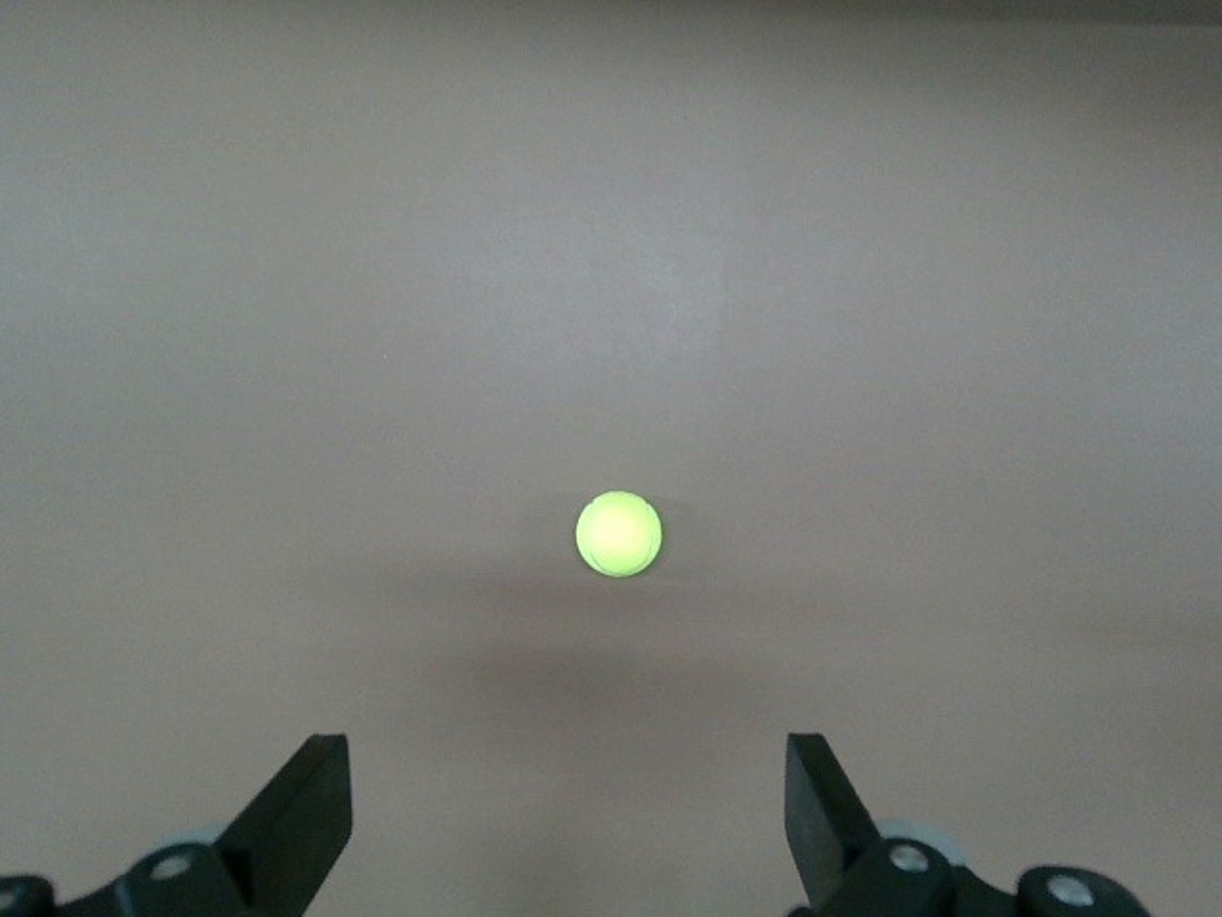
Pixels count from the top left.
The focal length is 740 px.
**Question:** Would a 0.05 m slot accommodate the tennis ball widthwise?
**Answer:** No.

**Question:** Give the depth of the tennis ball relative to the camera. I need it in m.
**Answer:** 0.558 m.

